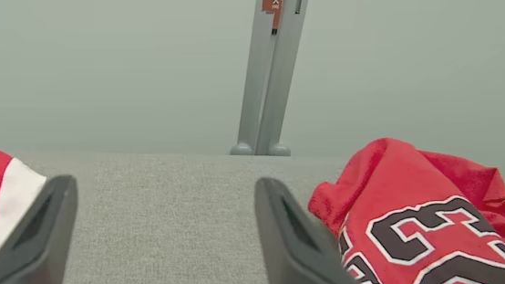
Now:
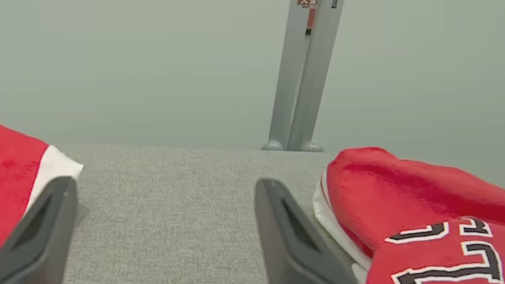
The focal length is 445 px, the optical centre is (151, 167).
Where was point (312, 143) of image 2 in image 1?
[280, 145]
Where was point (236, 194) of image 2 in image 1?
[198, 201]
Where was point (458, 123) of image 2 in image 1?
[418, 124]
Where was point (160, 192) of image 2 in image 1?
[125, 200]
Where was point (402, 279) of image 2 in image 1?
hidden
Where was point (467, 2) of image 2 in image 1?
[423, 7]
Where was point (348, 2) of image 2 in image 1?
[310, 8]
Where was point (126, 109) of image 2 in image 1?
[96, 114]
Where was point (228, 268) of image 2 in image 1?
[187, 275]
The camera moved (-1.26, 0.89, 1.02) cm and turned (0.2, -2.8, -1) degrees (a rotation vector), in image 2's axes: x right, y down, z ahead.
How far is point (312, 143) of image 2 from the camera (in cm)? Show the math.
Same point in image 1: (280, 145)
Lens distortion: small
With the camera's turn undone = (280, 145) rotated by (-0.2, 2.8, 1) degrees = (304, 149)
Shift in x = 304 − 312 = -8 px, too small to triangulate
Estimated depth ≈ 76.5 cm
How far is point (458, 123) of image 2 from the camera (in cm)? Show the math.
Same point in image 1: (418, 124)
Lens distortion: small
With the camera's turn undone = (418, 124) rotated by (-0.2, 2.8, 1) degrees = (449, 129)
Shift in x = 449 − 458 = -9 px, too small to triangulate
Estimated depth ≈ 73.4 cm
